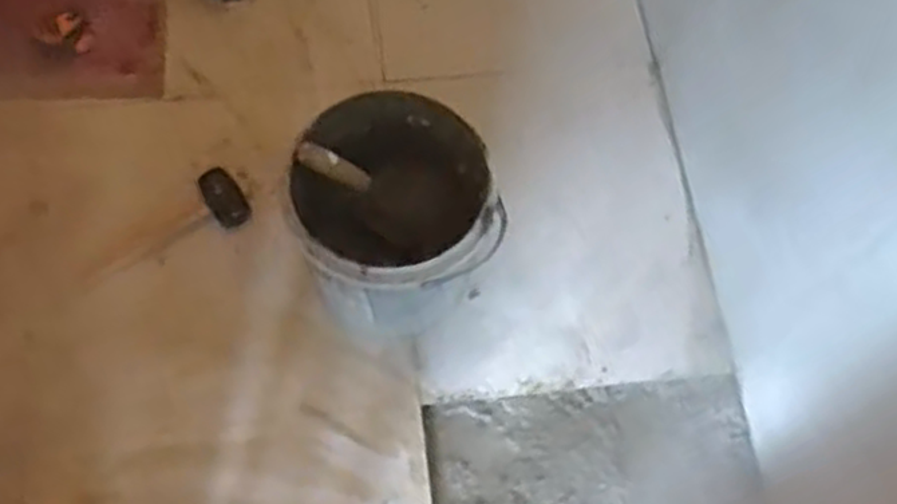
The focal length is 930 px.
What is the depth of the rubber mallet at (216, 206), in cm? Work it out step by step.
Edges: (90, 277), (251, 213)
Physical size ~ 28.3 cm
Size in the image = sqrt((251 - 90)**2 + (277 - 213)**2) = 173 px
Distance = focal length * physical size / size in the image = 930 * 28.3 / 173 = 152.1 cm
